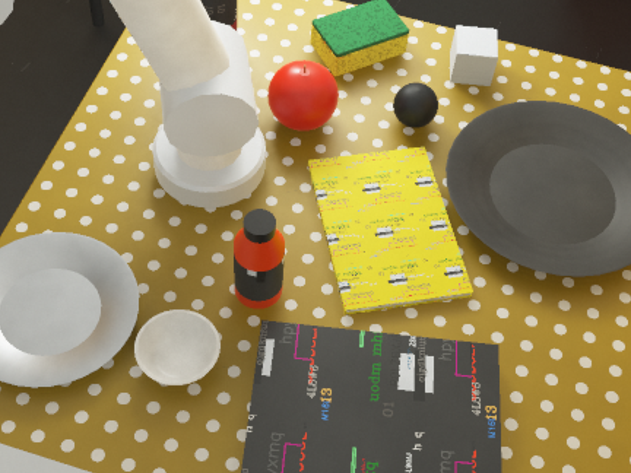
Work out how far the plate located at (47, 310) is from the camera's viewpoint. Measure in cm. A rough figure will do.
Answer: 97
how far away is the surface at (554, 259) from the camera in this shot
Measure in cm. A rough figure will do.
Answer: 103
Depth estimate for the block located at (473, 56), please. Measure in cm. A rough figure will do.
Answer: 115
How much distance lies between the plate located at (47, 310) and the surface at (615, 228), point to point? Measure in cm. A rough figure will do.
Answer: 60
Would the book located at (376, 416) be more than 58 centimeters from the camera in this shot?
Answer: yes
From the camera's point of view, is the sponge located at (360, 37) or the surface at (491, 427) farther away?
Answer: sponge located at (360, 37)
What's the as-the-crow-flies distance from the block located at (473, 56) to the sponge located at (360, 37)? Measure in cm. A rough figure will do.
Answer: 13
The surface at (275, 22) vs the surface at (59, 317): is the first one nearer the camera?
Answer: no
